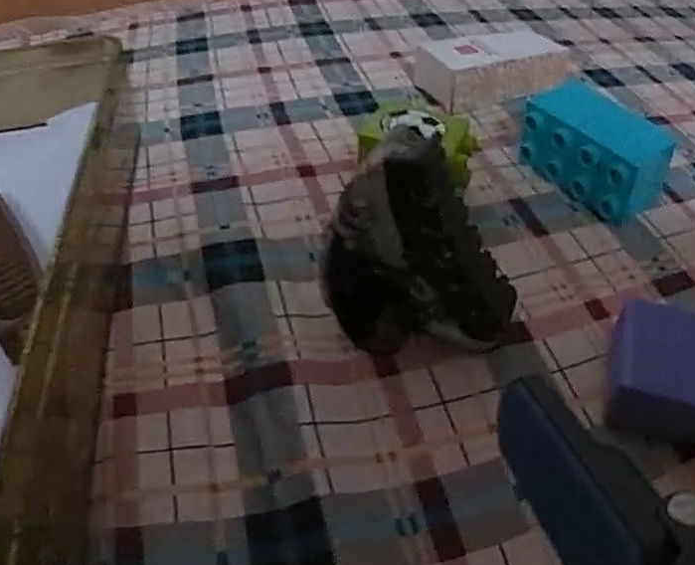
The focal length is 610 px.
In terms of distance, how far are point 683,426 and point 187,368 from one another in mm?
159

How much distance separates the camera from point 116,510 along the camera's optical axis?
151mm

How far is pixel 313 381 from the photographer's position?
0.187 metres

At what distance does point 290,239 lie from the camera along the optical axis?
0.235 m

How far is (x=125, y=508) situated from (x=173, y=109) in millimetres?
227

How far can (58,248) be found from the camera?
5.87 inches

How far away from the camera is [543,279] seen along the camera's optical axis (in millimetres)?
223

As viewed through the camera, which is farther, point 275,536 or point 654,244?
point 654,244

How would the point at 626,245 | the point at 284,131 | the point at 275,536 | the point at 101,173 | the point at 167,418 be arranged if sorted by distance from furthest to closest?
1. the point at 284,131
2. the point at 626,245
3. the point at 101,173
4. the point at 167,418
5. the point at 275,536

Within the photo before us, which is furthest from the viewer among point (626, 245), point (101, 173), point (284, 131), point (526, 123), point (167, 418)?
point (284, 131)

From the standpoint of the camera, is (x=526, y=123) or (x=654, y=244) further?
(x=526, y=123)

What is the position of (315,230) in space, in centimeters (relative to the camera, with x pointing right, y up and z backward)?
(-1.3, 2.1, -24.0)

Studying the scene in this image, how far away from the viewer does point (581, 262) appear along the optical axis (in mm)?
230

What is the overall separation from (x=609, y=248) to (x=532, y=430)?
0.164m

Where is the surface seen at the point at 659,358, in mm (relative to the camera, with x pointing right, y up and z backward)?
(97, -26, -170)

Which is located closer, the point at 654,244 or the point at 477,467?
the point at 477,467

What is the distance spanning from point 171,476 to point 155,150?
177 mm

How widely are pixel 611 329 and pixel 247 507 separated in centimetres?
13.8

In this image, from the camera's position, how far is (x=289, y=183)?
263 mm

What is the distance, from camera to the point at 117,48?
0.822 ft

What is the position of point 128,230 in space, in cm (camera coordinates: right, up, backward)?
(-9.0, 2.1, -23.8)

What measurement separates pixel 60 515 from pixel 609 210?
9.09 inches

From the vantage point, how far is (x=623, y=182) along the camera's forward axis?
23.1 centimetres
